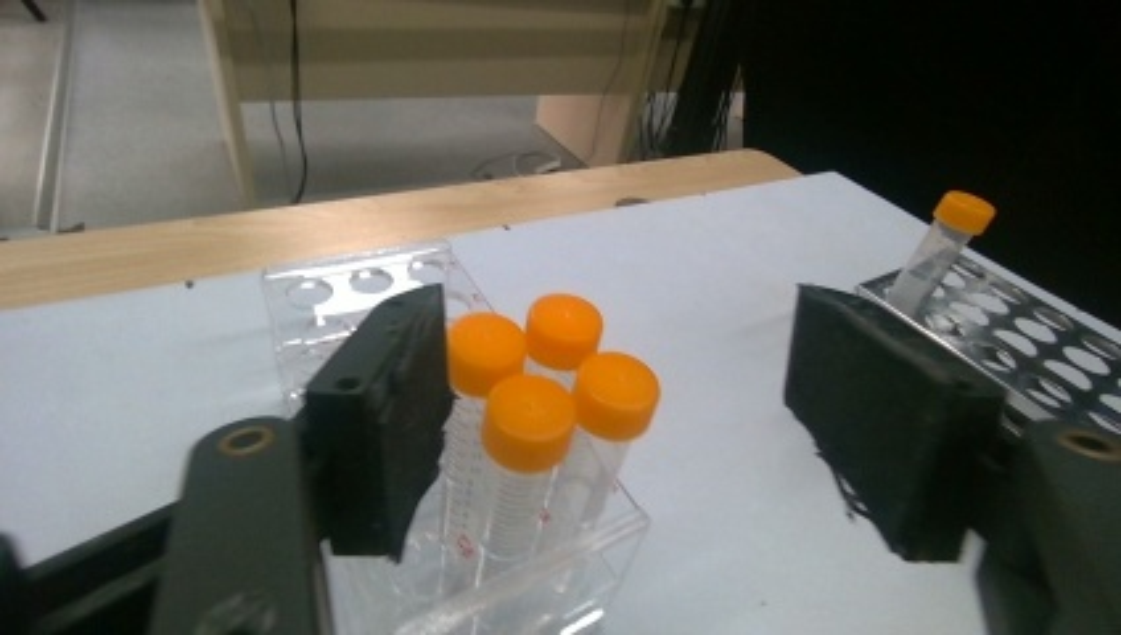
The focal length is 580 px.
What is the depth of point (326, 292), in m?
0.225
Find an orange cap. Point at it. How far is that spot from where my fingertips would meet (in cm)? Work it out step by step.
Where the fingertips would meet: at (609, 355), depth ≈ 11.4 cm
Orange cap: at (530, 411), depth ≈ 12.7 cm
Ahead = object depth - fingertip depth = 12.7 - 11.4 = 1.3 cm
Right of the fingertips ≈ -1.6 cm
Down from the fingertips ≈ 1.3 cm
Distance = √(ahead² + right² + down²) = √(1.3² + (-1.6)² + 1.3²) = 2.4 cm
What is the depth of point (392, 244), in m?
0.414
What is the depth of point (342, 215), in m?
0.431
